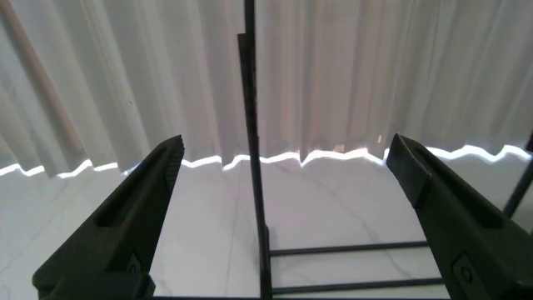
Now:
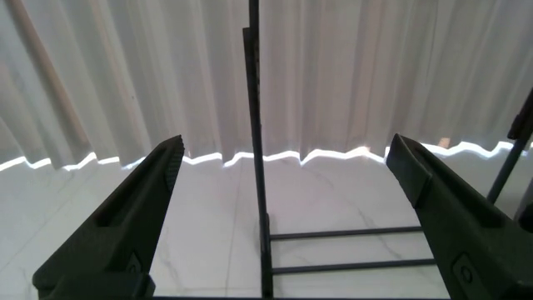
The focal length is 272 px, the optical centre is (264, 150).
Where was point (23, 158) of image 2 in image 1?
[17, 166]
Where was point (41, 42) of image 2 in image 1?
[32, 46]
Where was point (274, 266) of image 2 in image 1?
[274, 285]
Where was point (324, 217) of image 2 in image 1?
[327, 229]
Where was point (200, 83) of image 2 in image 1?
[197, 89]
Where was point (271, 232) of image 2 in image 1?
[271, 248]
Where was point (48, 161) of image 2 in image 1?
[42, 168]
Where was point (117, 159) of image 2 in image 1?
[115, 165]
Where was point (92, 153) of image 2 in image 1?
[88, 160]
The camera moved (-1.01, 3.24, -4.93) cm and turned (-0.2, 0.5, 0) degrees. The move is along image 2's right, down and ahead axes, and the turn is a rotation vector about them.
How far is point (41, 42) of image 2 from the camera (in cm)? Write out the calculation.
Same point in image 1: (32, 46)
Lens distortion: small
Corrected for the turn = (32, 46) rotated by (0.2, -0.5, 0) degrees = (28, 44)
Disparity in x = 28 − 41 = -13 px
Pixels from centre = 28 − 264 = -236 px
Depth = (focal length × move right − pixels from centre × move ahead) / disparity = (272 × (-1.01) − (-236) × (-4.93)) / (-13) = (-274.72 − 1163.48) / (-13) = -1438.2 / (-13) = 110.6 cm
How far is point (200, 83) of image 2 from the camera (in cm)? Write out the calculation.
Same point in image 1: (197, 89)
Lens distortion: small
Corrected for the turn = (197, 89) rotated by (0.2, -0.5, 0) degrees = (194, 88)
Disparity in x = 194 − 200 = -6 px, too small to triangulate
Depth ≈ 120.3 cm
